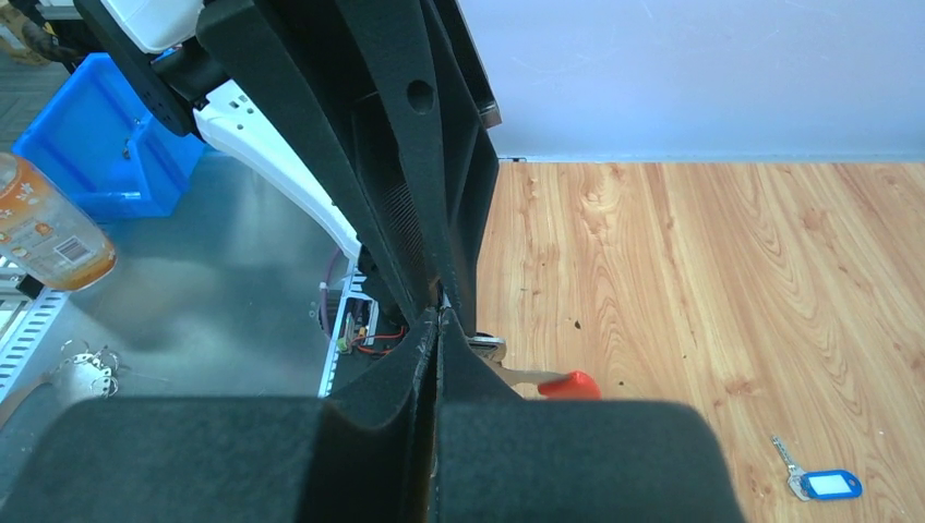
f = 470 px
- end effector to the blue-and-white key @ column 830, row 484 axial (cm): 3.0
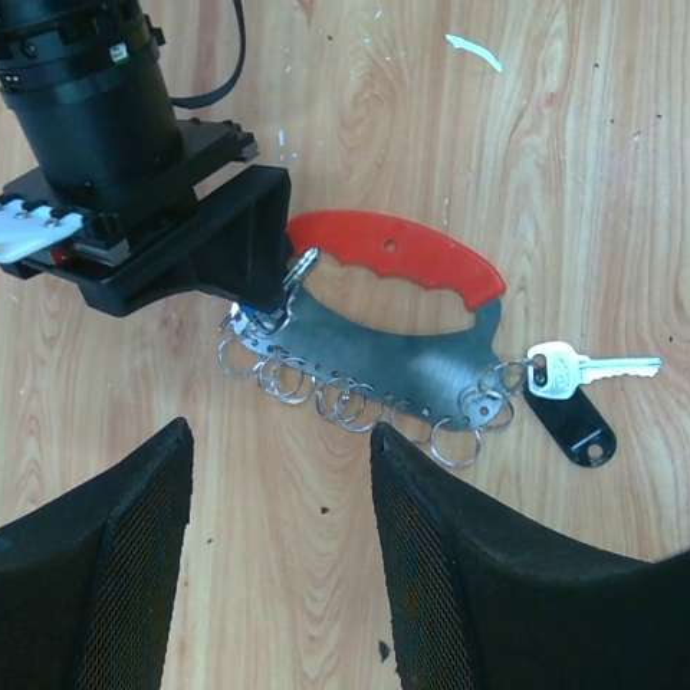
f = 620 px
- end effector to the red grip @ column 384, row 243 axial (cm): 16.2
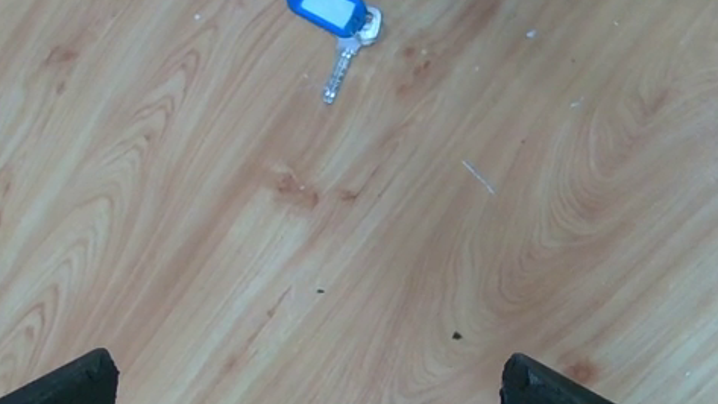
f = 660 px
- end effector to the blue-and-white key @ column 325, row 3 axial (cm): 24.5
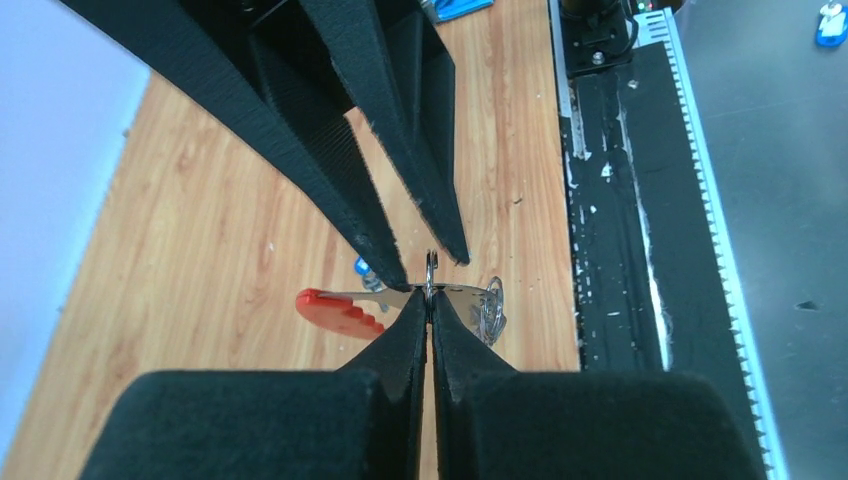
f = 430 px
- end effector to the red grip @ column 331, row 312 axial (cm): 0.6
